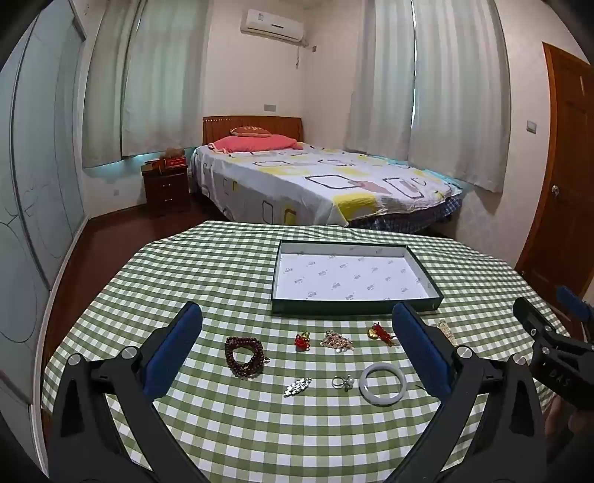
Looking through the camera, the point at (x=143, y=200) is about 2.08 m away.
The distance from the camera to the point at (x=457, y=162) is 1.38 m.
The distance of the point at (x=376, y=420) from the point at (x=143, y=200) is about 2.67 m.
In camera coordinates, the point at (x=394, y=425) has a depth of 0.20 m.
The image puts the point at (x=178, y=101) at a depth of 1.82 m.
